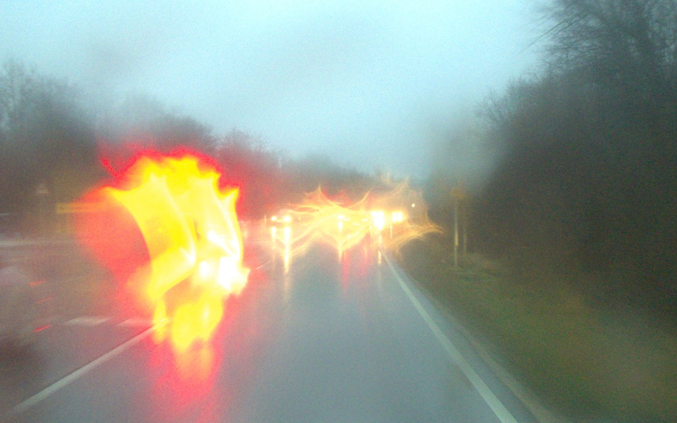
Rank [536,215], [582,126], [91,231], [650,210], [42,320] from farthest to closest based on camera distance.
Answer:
[91,231], [536,215], [582,126], [650,210], [42,320]

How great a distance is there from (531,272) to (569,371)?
13893 mm

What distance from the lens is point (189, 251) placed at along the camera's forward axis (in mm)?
17486

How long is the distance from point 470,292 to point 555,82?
1420 cm

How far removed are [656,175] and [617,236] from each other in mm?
2815

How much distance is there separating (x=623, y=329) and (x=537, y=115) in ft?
48.9

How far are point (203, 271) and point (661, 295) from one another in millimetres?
10985

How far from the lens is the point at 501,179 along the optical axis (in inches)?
1189

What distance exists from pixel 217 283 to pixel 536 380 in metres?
12.2

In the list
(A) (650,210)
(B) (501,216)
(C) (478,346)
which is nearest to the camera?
(C) (478,346)

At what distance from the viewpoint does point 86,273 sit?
107 feet

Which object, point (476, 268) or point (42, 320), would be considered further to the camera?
point (476, 268)

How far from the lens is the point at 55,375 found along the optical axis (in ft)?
20.2

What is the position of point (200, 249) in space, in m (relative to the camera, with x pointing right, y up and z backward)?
(-3.61, -0.95, -17.48)

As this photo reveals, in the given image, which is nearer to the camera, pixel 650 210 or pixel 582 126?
pixel 650 210

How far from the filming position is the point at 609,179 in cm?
1951

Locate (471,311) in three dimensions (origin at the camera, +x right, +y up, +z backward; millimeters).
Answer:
(2209, -1586, -11112)

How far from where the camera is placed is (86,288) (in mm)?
32385

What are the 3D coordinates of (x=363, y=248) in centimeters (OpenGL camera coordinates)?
(154, -219, -4157)

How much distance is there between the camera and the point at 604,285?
15.9 m

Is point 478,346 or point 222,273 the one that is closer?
point 478,346

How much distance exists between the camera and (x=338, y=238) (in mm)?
41614

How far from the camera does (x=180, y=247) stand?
17560mm
